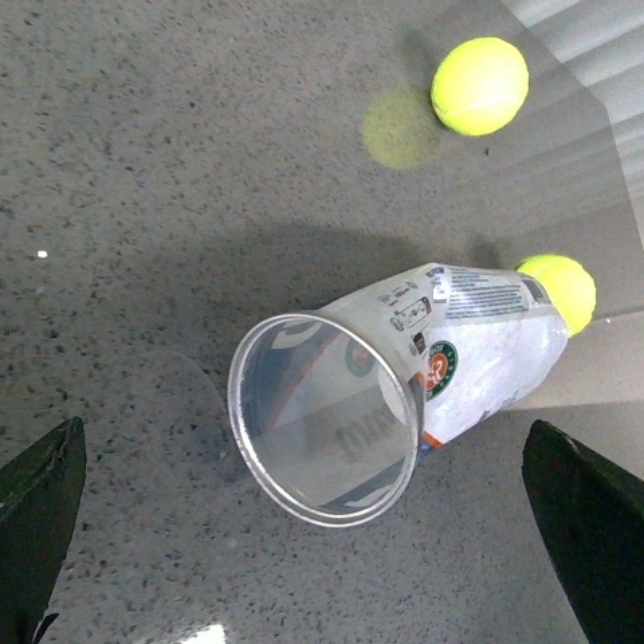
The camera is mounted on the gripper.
Q1. how far forward must the claw go to be level with the ball at (479, 93)
A. 5.1 centimetres
B. 17.8 centimetres
C. 9.5 centimetres
D. 33.2 centimetres
A1. D.

Q2. Which way should you move, and how far in each direction, so you point directly at the ball at (479, 93)?
A. left: 15.4 centimetres, up: 2.6 centimetres
B. left: 15.4 centimetres, down: 2.6 centimetres
C. right: 15.4 centimetres, down: 2.6 centimetres
D. right: 15.4 centimetres, up: 2.6 centimetres
A2. D.

